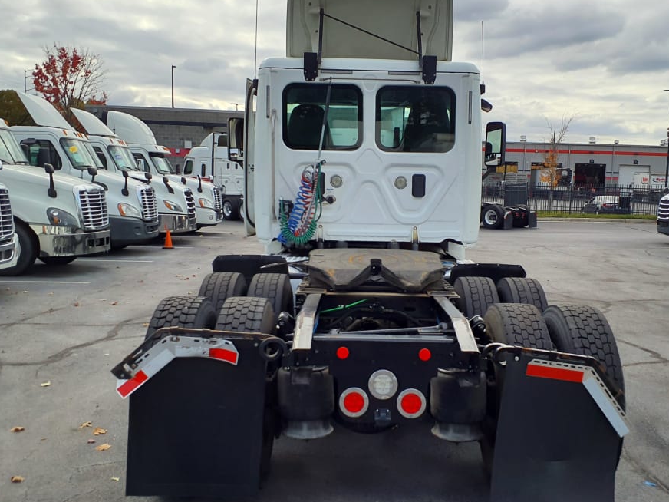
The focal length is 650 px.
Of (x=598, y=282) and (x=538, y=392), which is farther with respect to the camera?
(x=598, y=282)

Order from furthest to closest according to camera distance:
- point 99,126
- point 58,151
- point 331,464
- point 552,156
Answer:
point 552,156 → point 99,126 → point 58,151 → point 331,464

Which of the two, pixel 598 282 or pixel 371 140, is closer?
pixel 371 140

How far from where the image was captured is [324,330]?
4.12 m

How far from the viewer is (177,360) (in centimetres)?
324

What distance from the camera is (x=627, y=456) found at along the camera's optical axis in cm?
426

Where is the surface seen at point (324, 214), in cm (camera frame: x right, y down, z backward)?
(-9, -33, -597)

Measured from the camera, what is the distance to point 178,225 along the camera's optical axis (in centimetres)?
1692

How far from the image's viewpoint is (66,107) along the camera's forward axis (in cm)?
3346

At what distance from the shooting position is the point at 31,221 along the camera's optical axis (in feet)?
37.4

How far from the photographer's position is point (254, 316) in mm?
3696

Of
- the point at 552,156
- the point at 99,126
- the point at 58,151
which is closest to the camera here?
the point at 58,151

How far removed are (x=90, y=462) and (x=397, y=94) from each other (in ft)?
12.6

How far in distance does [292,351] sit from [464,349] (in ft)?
2.85

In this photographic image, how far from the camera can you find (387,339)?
3352mm

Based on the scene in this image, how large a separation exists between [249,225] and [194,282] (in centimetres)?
501

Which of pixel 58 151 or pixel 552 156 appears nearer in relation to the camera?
pixel 58 151

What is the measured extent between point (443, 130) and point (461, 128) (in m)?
0.17

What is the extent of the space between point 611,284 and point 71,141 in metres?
11.5

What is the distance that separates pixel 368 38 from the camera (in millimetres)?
6382

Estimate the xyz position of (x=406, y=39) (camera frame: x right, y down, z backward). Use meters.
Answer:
(0.70, -2.07, -6.35)

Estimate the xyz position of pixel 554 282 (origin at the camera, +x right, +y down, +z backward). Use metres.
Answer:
(3.94, 0.56, -11.44)

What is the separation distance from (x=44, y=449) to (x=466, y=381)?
9.47 feet
